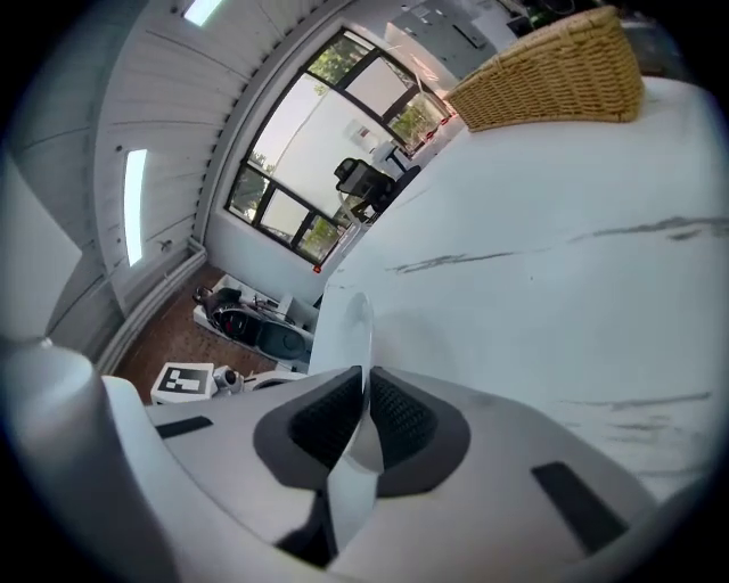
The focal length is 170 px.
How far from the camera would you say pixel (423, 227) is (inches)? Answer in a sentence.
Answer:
Pixel (423, 227) is at a depth of 9.1in.
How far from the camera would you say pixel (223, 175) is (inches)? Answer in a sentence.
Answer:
Pixel (223, 175) is at a depth of 79.0in.
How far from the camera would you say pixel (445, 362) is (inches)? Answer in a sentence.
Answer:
Pixel (445, 362) is at a depth of 4.4in.
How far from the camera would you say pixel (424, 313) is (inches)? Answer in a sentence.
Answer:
Pixel (424, 313) is at a depth of 6.0in.
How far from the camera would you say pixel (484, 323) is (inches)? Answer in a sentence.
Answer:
Pixel (484, 323) is at a depth of 4.0in.
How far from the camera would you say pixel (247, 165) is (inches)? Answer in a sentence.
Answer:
Pixel (247, 165) is at a depth of 86.2in.
